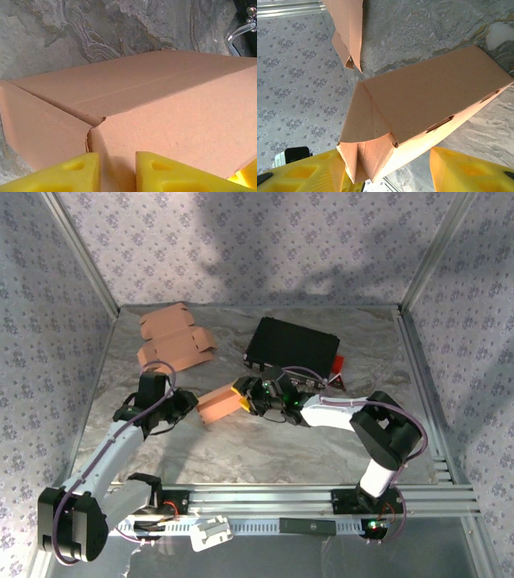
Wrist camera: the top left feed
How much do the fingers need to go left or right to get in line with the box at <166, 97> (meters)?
0.021 meters to the right.
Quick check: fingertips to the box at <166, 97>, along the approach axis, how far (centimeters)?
About 3.4 centimeters.
